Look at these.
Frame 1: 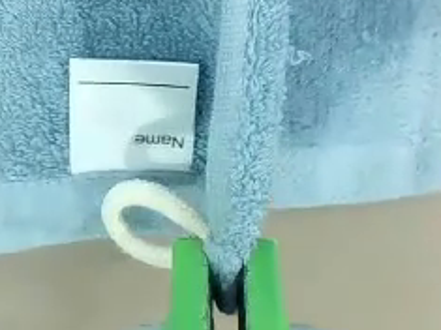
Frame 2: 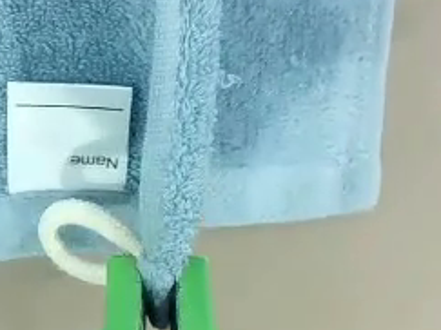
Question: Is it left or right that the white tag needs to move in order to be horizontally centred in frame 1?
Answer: right

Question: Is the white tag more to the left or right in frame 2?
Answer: left

